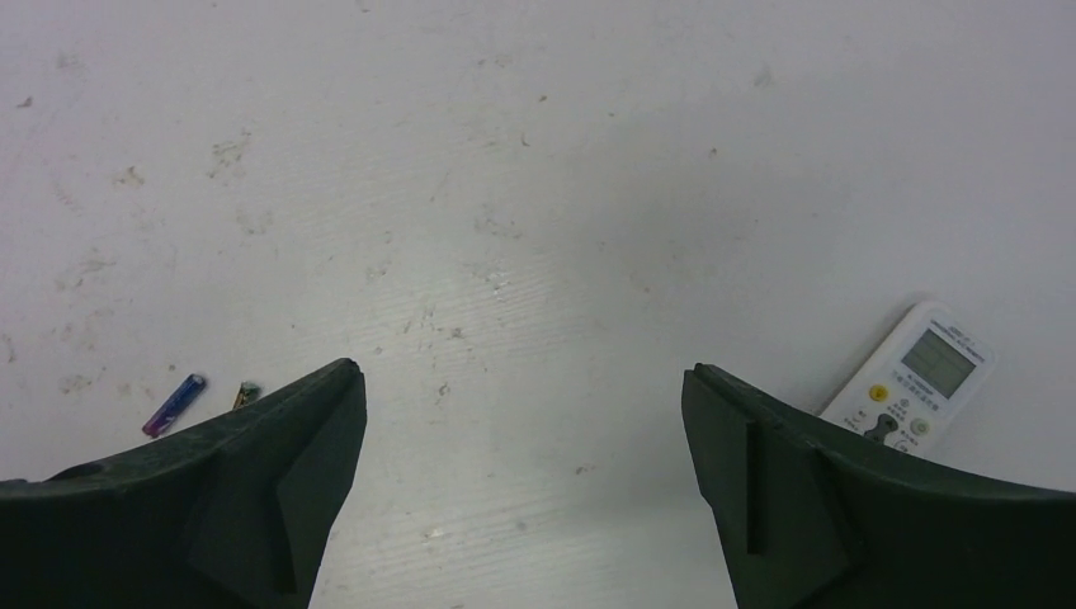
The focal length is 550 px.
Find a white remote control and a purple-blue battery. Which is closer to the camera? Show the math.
White remote control: at (916, 381), depth ~ 27.5 cm
Purple-blue battery: at (184, 393), depth ~ 32.5 cm
Depths: 27.5 < 32.5
Answer: white remote control
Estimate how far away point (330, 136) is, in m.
0.34
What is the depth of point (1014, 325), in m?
0.29
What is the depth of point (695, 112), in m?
0.32
